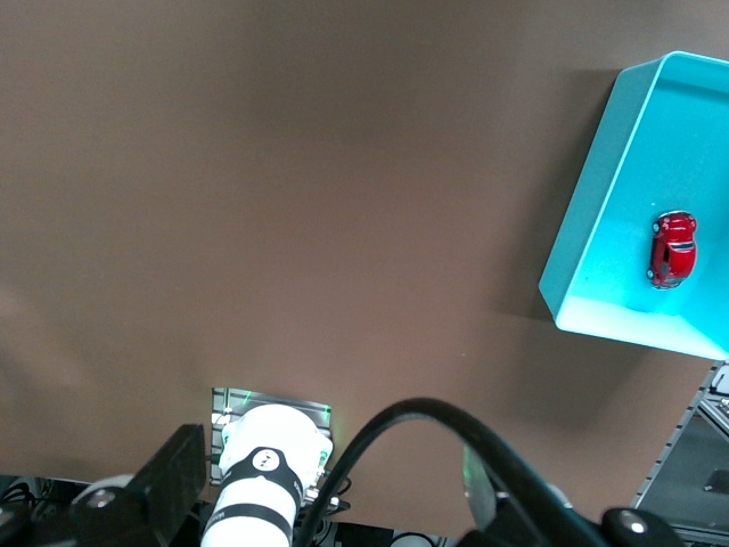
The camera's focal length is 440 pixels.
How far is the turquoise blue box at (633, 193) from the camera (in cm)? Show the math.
Real size: about 31.9 cm
Edges: (633, 67), (633, 342)
Size in the image = 342 - 67 = 275 px
Distance from the camera = focal length * real size / size in the image = 440 * 31.9 / 275 = 51.0 cm
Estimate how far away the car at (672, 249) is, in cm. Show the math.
Real size: about 9.9 cm
Edges: (669, 287), (677, 211)
Size in the image = sqrt((677 - 669)^2 + (287 - 211)^2) = 76 px
Distance from the camera = focal length * real size / size in the image = 440 * 9.9 / 76 = 57.3 cm
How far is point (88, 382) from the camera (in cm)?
65.9
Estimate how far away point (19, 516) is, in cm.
9.9
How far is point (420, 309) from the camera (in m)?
0.61
